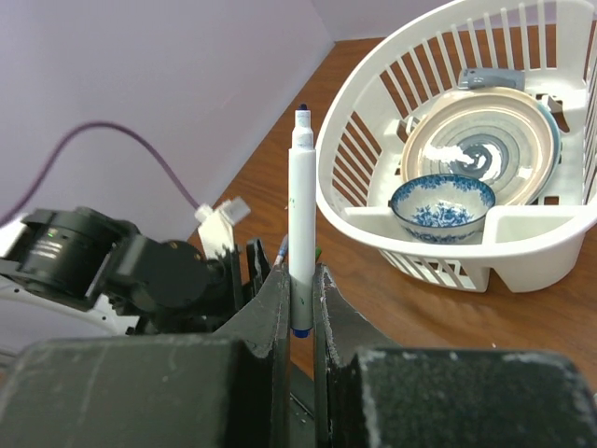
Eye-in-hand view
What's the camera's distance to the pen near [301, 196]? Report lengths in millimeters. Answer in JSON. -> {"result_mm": 122}
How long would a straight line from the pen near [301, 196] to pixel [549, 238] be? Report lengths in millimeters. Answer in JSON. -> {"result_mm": 259}
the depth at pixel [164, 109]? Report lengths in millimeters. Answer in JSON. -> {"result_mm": 767}
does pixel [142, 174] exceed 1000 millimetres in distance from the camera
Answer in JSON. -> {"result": false}
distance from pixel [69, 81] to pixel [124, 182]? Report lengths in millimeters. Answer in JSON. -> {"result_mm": 205}
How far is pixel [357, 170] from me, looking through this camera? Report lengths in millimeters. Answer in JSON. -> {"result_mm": 604}
